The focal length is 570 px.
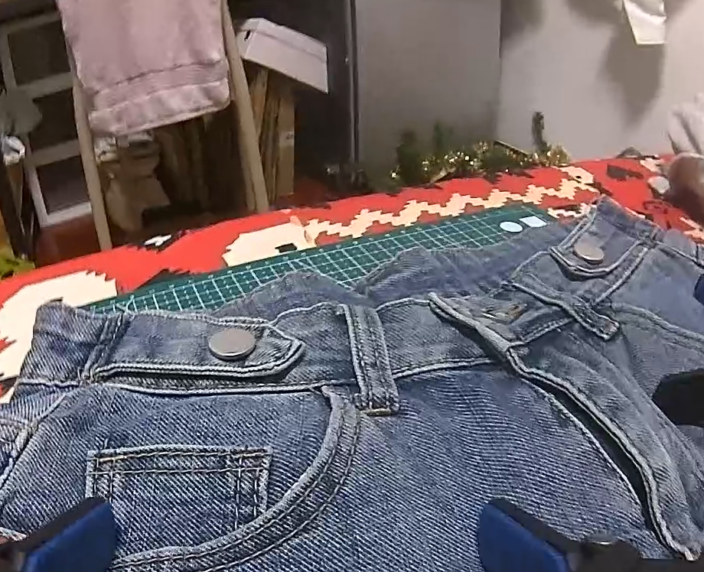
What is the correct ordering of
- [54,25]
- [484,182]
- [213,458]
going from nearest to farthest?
1. [213,458]
2. [484,182]
3. [54,25]

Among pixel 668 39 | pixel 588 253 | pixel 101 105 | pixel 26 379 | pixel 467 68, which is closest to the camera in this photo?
pixel 26 379

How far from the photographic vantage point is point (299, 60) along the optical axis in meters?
1.464

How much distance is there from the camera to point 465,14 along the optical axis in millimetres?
1539

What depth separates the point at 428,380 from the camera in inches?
7.76

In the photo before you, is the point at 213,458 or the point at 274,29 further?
the point at 274,29

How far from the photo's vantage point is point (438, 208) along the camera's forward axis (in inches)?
14.33

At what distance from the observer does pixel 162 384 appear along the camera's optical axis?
7.51 inches

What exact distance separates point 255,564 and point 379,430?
6.0 cm

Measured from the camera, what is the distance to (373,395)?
0.185 m

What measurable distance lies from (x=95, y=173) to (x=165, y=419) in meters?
1.057

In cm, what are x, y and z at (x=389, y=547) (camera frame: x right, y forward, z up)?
(1.0, 13.7, -6.7)

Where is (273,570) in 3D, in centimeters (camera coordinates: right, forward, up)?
(-1.9, 13.0, -7.1)

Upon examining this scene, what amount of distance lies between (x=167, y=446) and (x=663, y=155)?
52.1cm

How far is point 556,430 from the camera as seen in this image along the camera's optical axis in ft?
0.563

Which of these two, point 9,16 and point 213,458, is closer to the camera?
point 213,458

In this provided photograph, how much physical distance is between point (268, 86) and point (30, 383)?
4.721 feet

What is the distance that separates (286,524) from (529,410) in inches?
3.51

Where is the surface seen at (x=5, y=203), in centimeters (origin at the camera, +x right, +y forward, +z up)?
(-84.5, 122.7, 23.5)

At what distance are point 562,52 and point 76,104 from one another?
132.2 centimetres

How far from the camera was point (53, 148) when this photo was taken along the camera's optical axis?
1517 mm

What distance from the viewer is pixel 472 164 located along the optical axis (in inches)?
61.78
